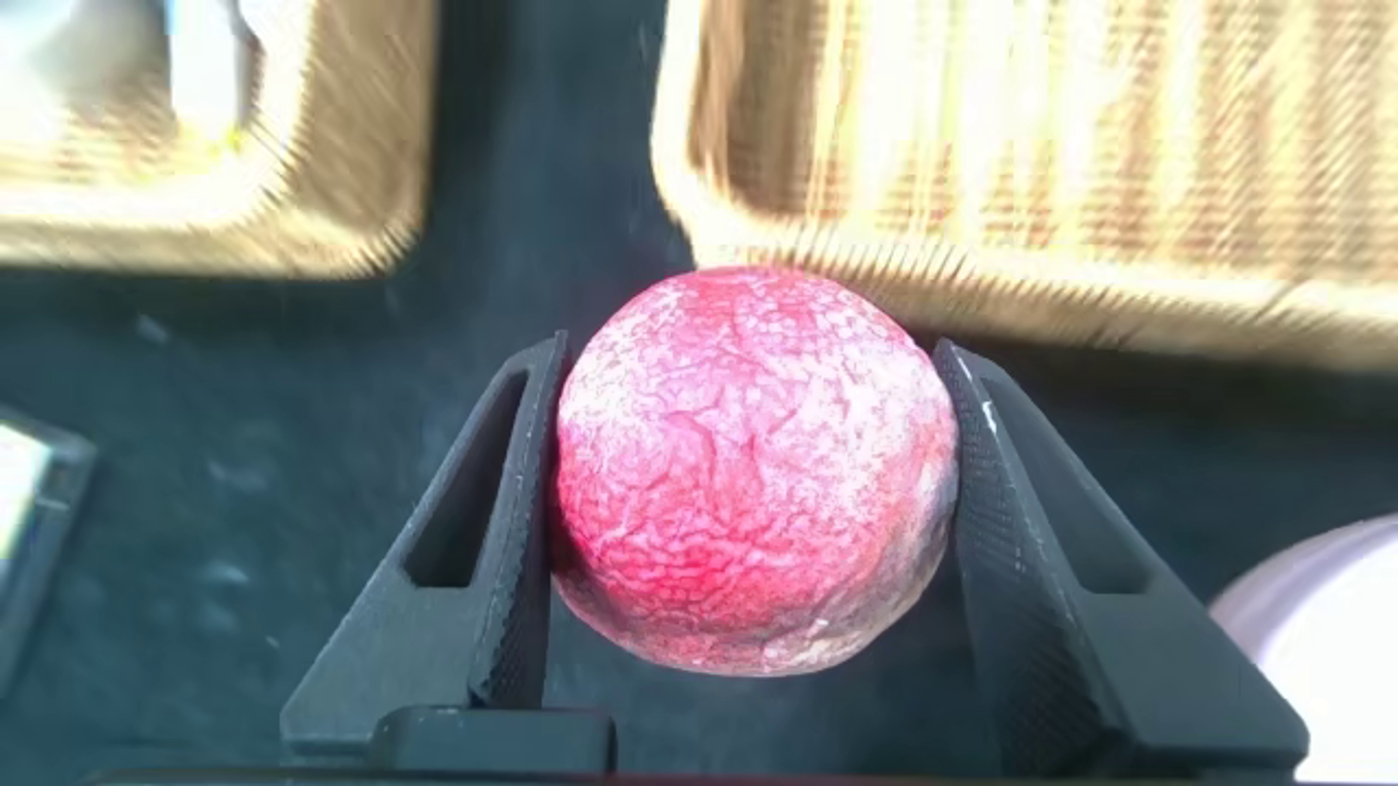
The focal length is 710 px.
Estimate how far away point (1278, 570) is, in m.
0.157
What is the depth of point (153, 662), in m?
0.243
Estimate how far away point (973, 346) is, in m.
0.217
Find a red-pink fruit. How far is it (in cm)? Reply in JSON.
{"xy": [754, 490], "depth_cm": 9.3}
